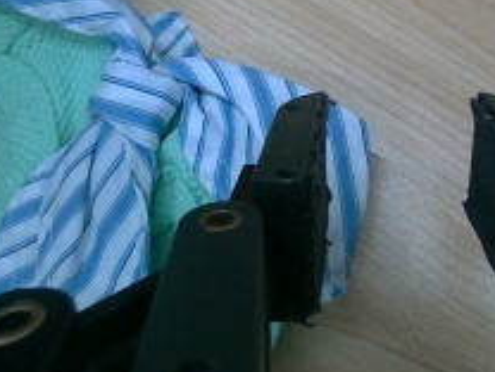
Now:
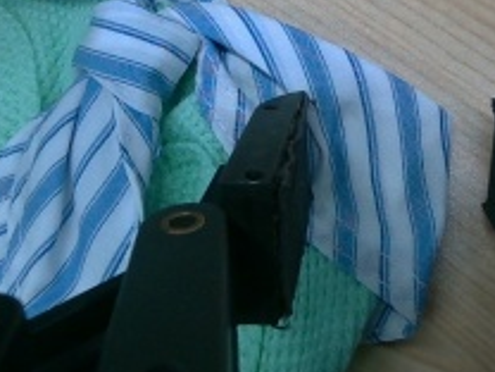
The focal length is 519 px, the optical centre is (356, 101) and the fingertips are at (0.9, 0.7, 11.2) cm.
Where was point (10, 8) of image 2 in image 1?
[28, 64]
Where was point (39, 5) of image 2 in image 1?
[51, 61]
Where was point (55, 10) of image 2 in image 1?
[64, 65]
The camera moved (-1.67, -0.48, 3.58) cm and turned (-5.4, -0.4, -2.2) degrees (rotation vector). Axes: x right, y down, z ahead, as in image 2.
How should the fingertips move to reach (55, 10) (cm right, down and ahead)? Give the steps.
Same point in image 1: (64, 65)
Lens distortion: small
With the camera's turn undone = (64, 65) rotated by (5.4, 0.4, 2.2) degrees = (68, 4)
Disparity in x = 68 - 55 = 13 px
Pixels from centre = 68 - 356 = -288 px
Depth = (focal length * move right - pixels from centre * move ahead) / disparity = (519 * (-1.67) - (-288) * 3.58) / 13 = (-866.73 - (-1031.04)) / 13 = 164.31 / 13 = 12.6 cm
Right of the camera = (x - centre x) * depth / focal length = (55 - 356) * 12.6 / 519 = -7.3 cm
Down from the camera = (y - centre y) * depth / focal length = (10 - 101) * 12.6 / 519 = -2.2 cm
Offset = (right, down, depth) - fingertips = (-7.3, -2.2, 12.6) - (0.9, 0.7, 11.2) = (-8.2, -2.9, 1.4) cm
Between the fingers? no
